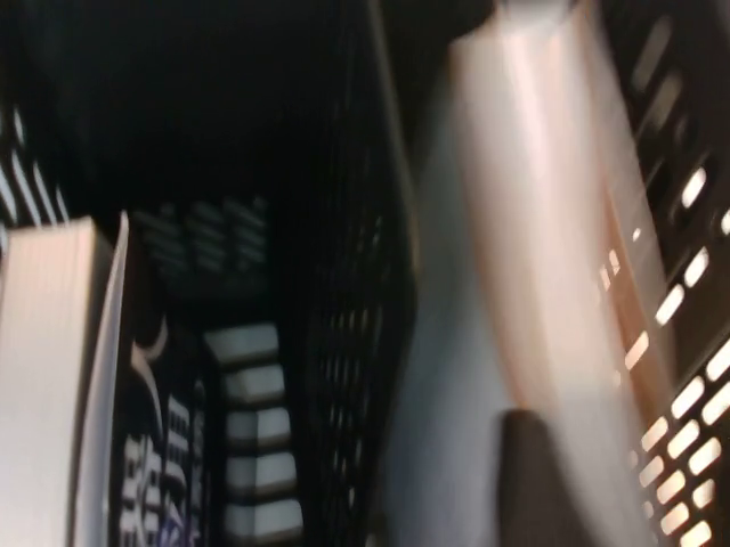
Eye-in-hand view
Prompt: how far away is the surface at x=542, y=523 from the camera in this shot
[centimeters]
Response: 7.7 centimeters.

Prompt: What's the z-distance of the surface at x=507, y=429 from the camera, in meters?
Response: 0.103 meters.

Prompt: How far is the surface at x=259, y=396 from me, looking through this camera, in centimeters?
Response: 38.7 centimeters.

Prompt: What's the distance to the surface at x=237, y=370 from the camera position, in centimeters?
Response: 39.1 centimeters.

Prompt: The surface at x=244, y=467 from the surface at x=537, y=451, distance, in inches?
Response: 11.8 inches.

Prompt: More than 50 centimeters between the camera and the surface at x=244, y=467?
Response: No.

